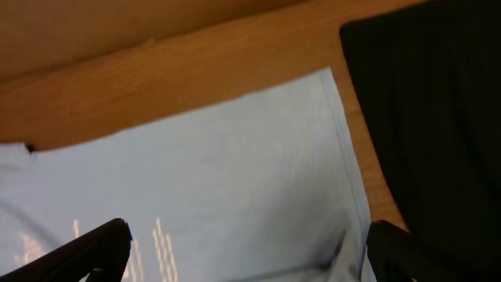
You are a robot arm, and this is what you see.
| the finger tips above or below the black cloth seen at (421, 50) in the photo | Below |
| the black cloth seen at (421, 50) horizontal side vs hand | Right |
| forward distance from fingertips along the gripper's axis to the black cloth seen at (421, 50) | 257 millimetres |
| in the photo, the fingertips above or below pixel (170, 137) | Below |
